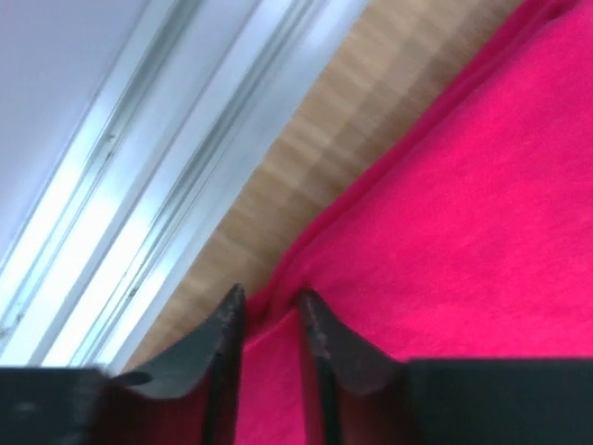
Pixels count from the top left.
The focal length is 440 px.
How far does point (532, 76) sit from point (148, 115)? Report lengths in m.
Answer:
roughly 0.129m
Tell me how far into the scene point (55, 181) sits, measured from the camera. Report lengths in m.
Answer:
roughly 0.149m
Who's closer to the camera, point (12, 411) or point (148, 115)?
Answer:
point (12, 411)
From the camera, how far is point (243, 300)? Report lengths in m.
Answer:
roughly 0.144m
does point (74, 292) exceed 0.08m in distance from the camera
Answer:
yes
